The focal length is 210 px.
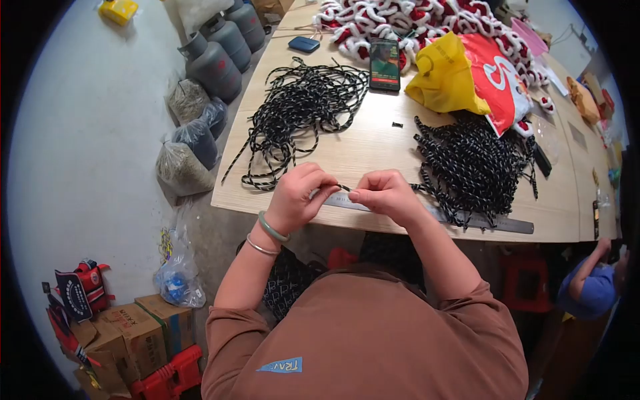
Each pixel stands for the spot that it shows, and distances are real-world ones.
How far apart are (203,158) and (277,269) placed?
39.31 inches

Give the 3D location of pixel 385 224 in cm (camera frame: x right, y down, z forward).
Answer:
(12.4, 5.2, 38.0)

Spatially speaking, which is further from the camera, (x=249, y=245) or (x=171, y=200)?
(x=171, y=200)

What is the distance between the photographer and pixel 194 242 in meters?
1.223

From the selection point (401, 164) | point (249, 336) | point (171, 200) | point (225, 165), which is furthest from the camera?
point (171, 200)

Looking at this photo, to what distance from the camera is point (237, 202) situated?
1.424 feet

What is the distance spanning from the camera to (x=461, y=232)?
34.7 centimetres

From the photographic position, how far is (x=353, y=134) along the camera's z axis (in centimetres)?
42.4

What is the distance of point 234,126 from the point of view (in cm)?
47.7

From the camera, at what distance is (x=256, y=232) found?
320 mm

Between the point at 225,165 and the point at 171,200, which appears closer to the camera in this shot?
the point at 225,165

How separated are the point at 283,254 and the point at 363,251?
9.99 inches

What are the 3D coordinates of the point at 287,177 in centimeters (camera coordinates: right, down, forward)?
(-4.9, -2.9, 29.8)

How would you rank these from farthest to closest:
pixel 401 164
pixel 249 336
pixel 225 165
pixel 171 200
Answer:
pixel 171 200, pixel 225 165, pixel 401 164, pixel 249 336

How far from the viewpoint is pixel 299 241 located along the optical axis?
3.445ft

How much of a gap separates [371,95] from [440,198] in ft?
0.929

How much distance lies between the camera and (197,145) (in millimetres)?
1128

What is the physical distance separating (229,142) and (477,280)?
0.611 meters

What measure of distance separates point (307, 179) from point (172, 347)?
4.315ft

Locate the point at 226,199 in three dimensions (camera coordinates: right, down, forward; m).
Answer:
(-0.220, 0.005, 0.440)

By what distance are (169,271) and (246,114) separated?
112.7 centimetres

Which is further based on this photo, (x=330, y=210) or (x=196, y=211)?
(x=196, y=211)

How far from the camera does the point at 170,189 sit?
1.126m
